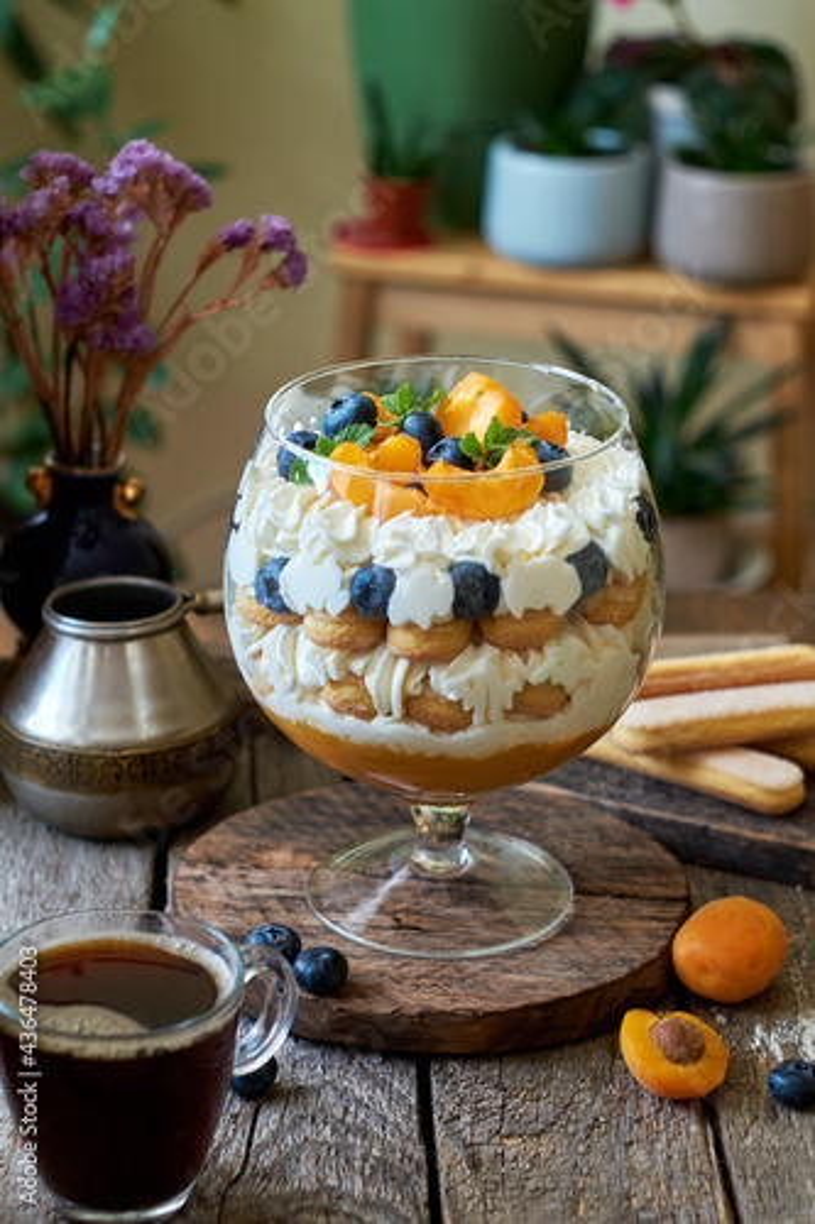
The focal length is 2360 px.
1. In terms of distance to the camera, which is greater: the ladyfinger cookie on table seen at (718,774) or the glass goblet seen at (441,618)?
the ladyfinger cookie on table
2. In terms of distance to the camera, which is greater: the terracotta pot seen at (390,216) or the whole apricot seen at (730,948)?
the terracotta pot
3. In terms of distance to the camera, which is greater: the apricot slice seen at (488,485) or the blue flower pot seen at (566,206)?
the blue flower pot
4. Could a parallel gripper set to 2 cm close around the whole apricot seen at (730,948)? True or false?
false
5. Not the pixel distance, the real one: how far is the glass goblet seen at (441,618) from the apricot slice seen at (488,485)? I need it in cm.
5.3 cm
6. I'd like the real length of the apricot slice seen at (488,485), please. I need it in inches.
1.7 in
